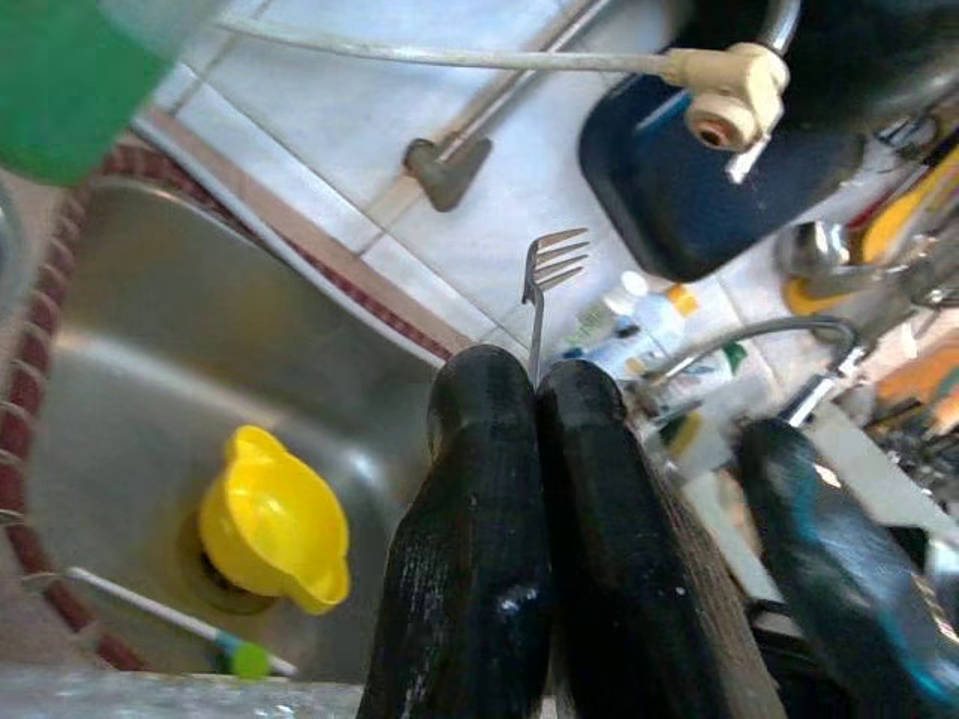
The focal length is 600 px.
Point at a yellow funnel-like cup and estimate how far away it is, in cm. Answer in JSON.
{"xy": [277, 525], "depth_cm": 45.3}
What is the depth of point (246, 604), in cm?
42.8
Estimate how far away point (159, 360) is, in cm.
46.4
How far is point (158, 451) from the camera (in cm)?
44.3
